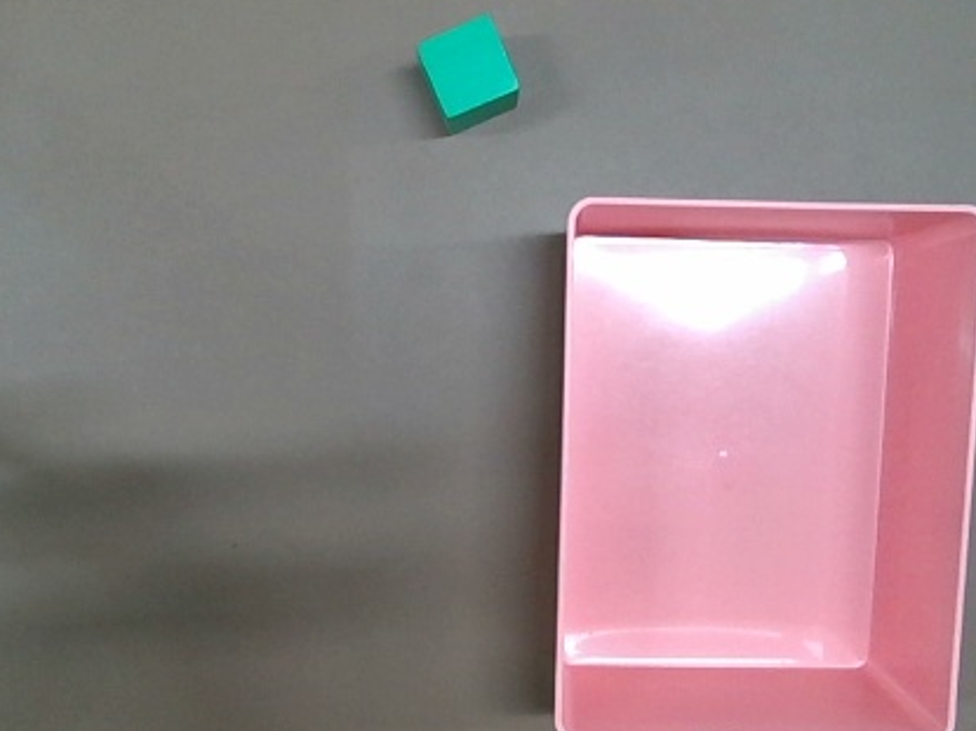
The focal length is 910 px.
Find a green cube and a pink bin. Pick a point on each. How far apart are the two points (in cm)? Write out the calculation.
Green cube: at (466, 62), depth ~ 55.5 cm
Pink bin: at (774, 358), depth ~ 62.0 cm
Difference in the image plane ~ 27.4 cm
Depth difference = 62.0 - 55.5 = 6.5 cm
Distance = sqrt(difference in the image plane**2 + depth difference**2) = sqrt(27.4**2 + 6.5**2) = 28.2 cm
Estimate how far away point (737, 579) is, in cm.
63.9
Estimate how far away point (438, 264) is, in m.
0.615
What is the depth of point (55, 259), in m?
0.614
